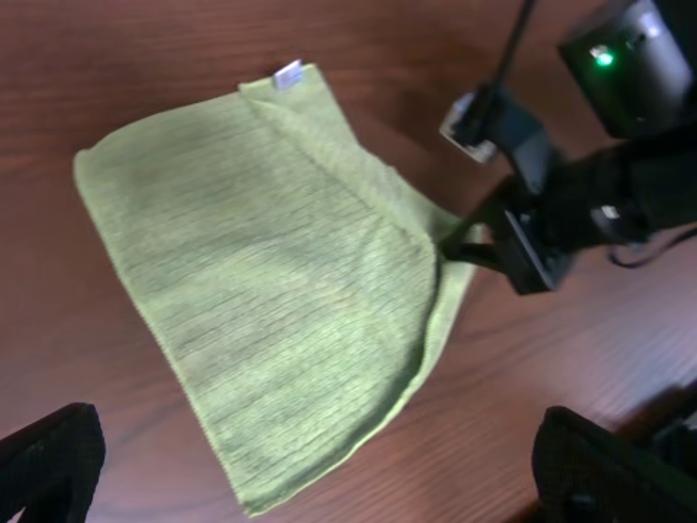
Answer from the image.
Before I do anything, I need to know how wide the green cloth is. [cm] Round it.
25

